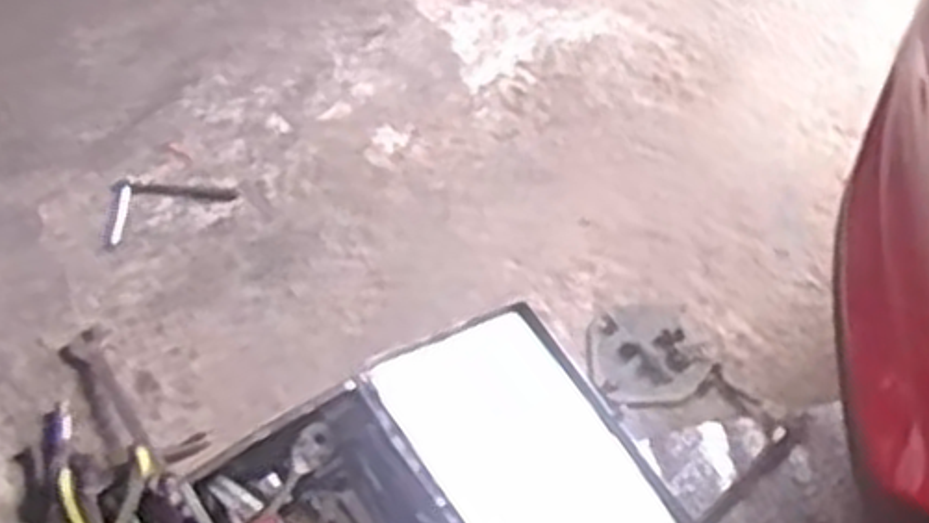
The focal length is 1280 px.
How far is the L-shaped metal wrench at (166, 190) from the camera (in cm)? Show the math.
Edge pixels: (103, 242), (238, 188)
Actual size across the line of sight ≈ 19.7 cm
Apparent size = √((238 - 103)² + (242 - 188)²) = 145 px
Depth = focal length × actual size / apparent size = 1280 × 19.7 / 145 = 173.9 cm
